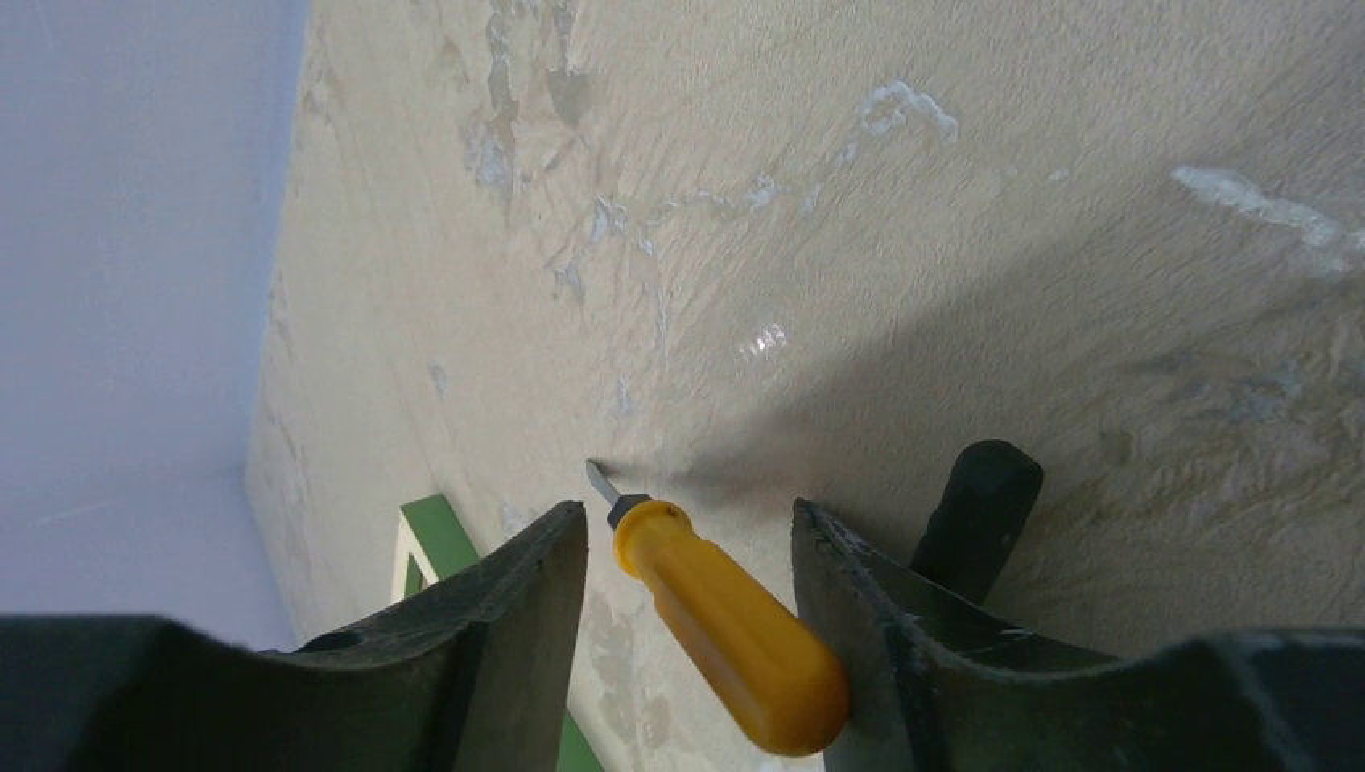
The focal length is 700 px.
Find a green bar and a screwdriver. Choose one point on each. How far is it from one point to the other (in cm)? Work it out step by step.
Green bar: pixel (428, 515), depth ≈ 31.5 cm
Screwdriver: pixel (770, 668), depth ≈ 10.1 cm
Offset in the image plane ≈ 13.2 cm
Depth offset = 31.5 - 10.1 = 21.4 cm
Total distance = sqrt(offset in the image plane^2 + depth offset^2) = sqrt(13.2^2 + 21.4^2) = 25.1 cm
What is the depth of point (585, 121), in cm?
17.8
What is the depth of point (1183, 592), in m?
0.10
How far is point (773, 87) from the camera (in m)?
0.13
